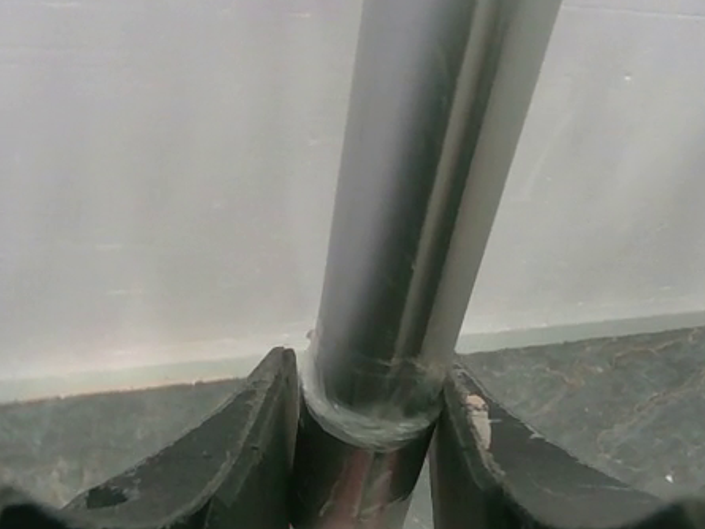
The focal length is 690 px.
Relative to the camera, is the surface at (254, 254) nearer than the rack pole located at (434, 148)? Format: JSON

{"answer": false}

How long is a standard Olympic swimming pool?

A standard Olympic swimming pool is 50 metres long.

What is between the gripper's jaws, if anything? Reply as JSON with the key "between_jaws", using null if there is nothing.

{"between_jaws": "shiny metal pole"}

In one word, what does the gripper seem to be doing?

Grasping

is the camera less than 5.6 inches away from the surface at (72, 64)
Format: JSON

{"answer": false}

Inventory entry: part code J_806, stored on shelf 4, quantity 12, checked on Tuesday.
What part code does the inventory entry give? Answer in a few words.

J_806

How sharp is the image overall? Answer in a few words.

Somewhat soft and slightly blurry

